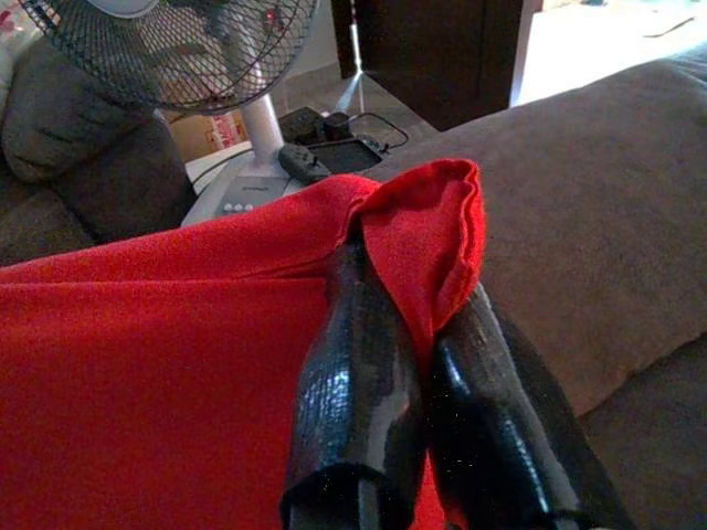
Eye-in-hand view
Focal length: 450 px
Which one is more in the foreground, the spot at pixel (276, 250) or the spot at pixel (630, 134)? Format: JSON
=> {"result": "spot at pixel (276, 250)"}
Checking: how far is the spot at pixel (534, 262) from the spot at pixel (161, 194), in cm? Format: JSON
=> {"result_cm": 75.7}
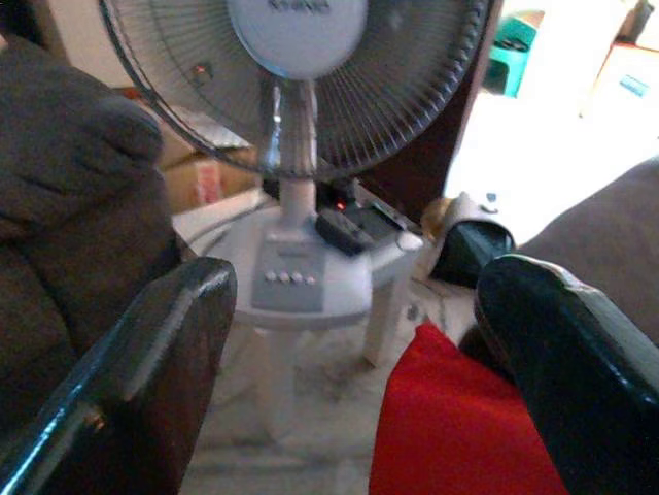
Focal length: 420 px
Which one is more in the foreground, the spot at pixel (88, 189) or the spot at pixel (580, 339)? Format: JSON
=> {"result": "spot at pixel (580, 339)"}
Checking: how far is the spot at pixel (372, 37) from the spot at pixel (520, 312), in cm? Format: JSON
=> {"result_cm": 35.9}
